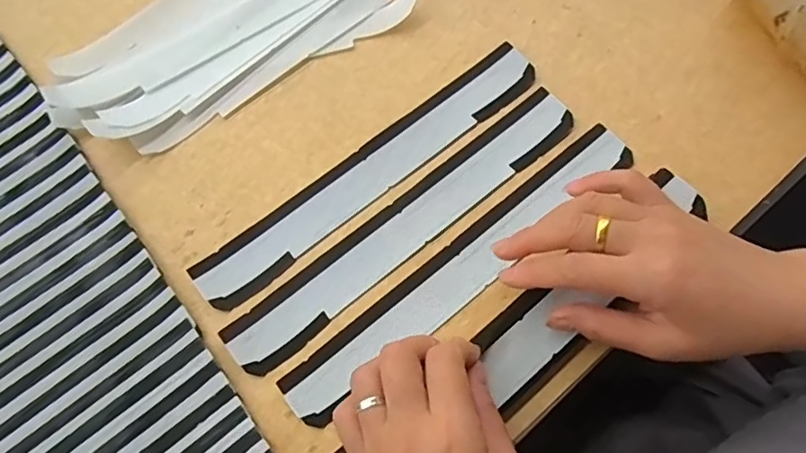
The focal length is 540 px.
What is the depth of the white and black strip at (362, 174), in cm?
35.1
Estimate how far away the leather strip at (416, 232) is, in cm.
33.9
